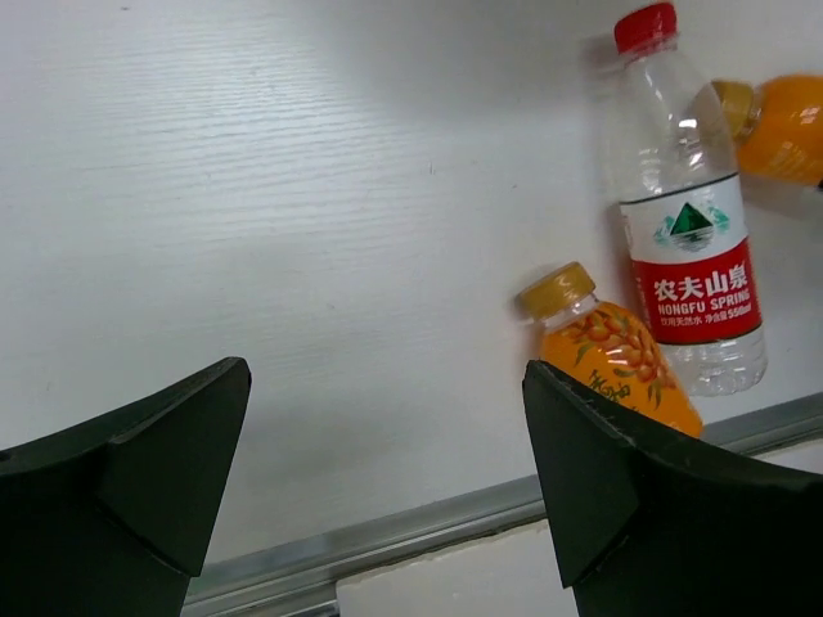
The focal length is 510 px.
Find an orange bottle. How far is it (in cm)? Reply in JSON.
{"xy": [776, 118], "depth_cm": 28.4}
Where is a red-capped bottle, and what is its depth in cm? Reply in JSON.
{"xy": [673, 151], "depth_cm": 27.7}
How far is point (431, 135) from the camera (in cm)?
28.6
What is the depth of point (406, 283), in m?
0.29
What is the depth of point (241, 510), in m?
0.28
